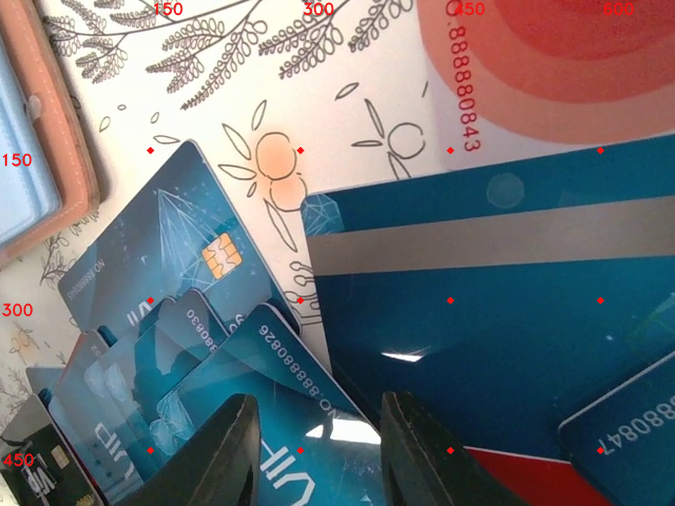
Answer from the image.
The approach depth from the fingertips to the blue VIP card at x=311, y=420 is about 0.2 inches.
